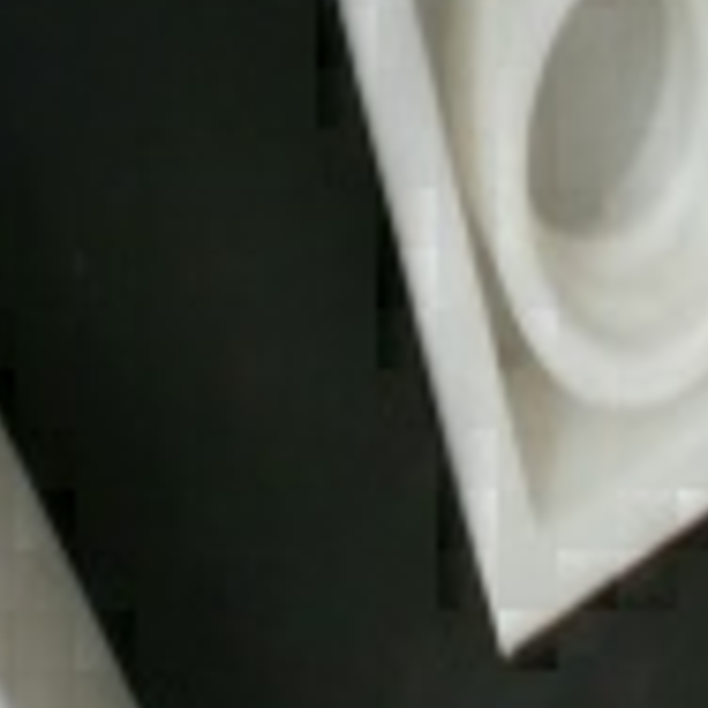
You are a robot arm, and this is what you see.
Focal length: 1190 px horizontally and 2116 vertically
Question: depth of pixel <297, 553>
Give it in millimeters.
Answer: 159

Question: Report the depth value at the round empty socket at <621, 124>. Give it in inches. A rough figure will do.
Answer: 6

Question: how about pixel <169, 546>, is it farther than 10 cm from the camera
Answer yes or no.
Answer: Yes.

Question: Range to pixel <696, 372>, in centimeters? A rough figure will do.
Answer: 13

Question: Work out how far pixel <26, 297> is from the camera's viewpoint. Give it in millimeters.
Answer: 146

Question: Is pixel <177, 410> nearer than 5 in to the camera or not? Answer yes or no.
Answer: No.

